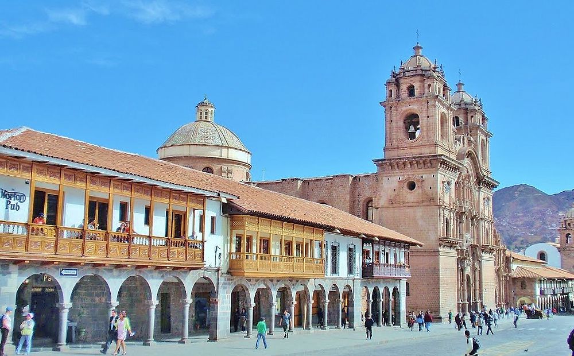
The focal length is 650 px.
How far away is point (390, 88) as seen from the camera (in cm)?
5147

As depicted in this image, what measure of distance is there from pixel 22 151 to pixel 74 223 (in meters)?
3.36

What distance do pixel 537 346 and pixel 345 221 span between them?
13.5 meters

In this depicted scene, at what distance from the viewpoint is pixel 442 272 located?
47438mm

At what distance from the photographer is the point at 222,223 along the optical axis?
26906 mm

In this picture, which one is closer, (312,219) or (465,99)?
(312,219)

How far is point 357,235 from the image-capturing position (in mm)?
36500

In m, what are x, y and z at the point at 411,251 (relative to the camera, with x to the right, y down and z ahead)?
(9.31, 5.50, 48.34)

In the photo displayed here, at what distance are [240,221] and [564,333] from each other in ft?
72.6

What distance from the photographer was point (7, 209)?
18547 mm

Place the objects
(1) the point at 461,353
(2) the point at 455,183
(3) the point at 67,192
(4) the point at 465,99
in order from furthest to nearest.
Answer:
(4) the point at 465,99 → (2) the point at 455,183 → (1) the point at 461,353 → (3) the point at 67,192

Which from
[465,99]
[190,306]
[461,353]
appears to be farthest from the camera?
[465,99]

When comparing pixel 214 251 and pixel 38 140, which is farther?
pixel 214 251

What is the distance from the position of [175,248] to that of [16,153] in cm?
744

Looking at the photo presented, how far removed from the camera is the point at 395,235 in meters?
42.5

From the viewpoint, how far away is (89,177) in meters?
20.6

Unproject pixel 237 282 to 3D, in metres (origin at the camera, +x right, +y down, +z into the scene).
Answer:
(-2.07, 4.40, 27.36)

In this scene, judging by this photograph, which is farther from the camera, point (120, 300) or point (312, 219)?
point (312, 219)

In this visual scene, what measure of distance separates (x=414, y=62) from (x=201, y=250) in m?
31.9

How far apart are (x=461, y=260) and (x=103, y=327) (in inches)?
1359

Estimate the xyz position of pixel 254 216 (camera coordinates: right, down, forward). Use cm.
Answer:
(-137, 163, 2733)

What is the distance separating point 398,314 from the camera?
42625 millimetres

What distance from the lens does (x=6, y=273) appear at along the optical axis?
59.9 feet
